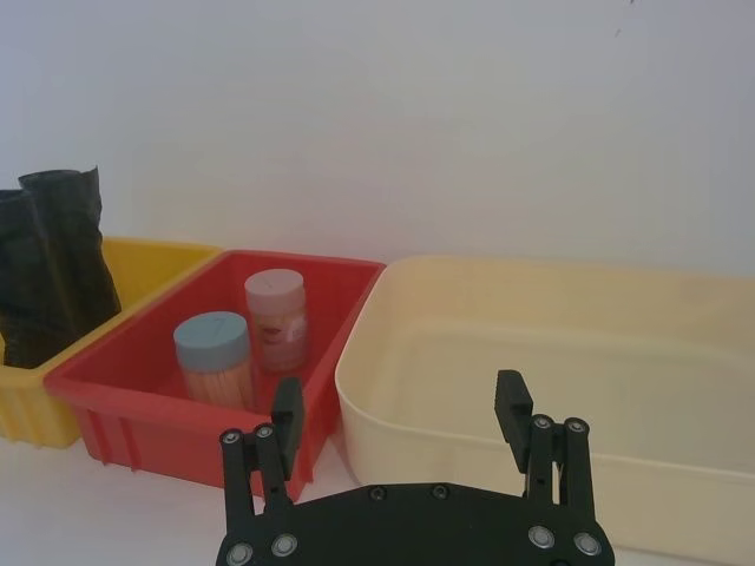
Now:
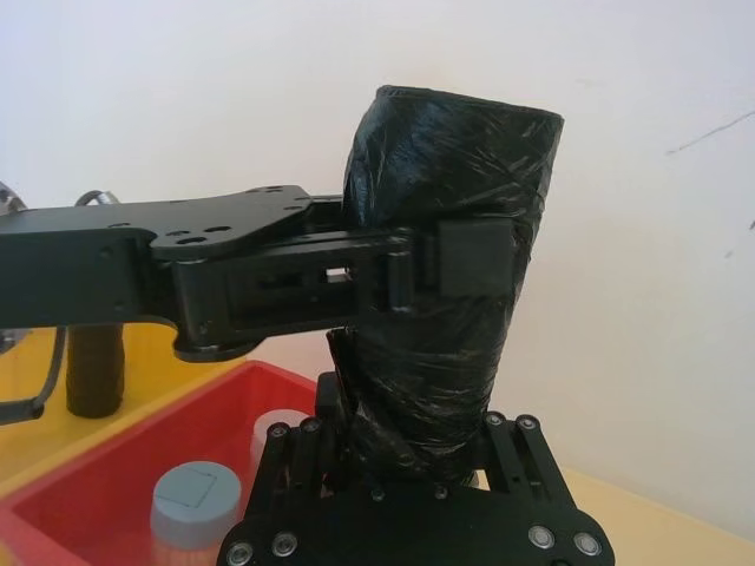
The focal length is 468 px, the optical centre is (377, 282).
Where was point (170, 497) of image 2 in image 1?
[190, 337]
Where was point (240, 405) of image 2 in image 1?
[231, 290]
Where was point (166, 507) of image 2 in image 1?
[190, 342]
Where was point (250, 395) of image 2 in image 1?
[238, 280]
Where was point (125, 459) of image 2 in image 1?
[144, 337]
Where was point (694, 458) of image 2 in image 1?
[627, 226]
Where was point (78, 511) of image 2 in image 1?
[118, 381]
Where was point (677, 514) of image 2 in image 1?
[617, 268]
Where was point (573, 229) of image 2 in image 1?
[483, 47]
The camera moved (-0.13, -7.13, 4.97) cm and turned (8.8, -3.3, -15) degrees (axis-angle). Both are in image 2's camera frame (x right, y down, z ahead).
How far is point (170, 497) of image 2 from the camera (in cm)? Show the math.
Same point in image 1: (190, 337)
Lens distortion: small
Corrected for the turn = (190, 337) rotated by (-8.8, 3.3, 15) degrees = (200, 361)
Parallax in y = 361 − 497 = -136 px
Pixels from centre = 361 − 282 = 79 px
Depth = (focal length × move down − pixels from centre × move ahead) / parallax = (468 × (-7.13) − 79 × 4.97) / (-136) = (-3336.84 − 392.63) / (-136) = -3729.47 / (-136) = 27.4 cm
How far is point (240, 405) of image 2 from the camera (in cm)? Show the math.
Same point in image 1: (231, 290)
Lens distortion: small
Corrected for the turn = (231, 290) rotated by (-8.8, 3.3, 15) degrees = (252, 327)
Parallax in y = 327 − 405 = -78 px
Pixels from centre = 327 − 282 = 45 px
Depth = (focal length × move down − pixels from centre × move ahead) / parallax = (468 × (-7.13) − 45 × 4.97) / (-78) = (-3336.84 − 223.65) / (-78) = -3560.49 / (-78) = 45.6 cm
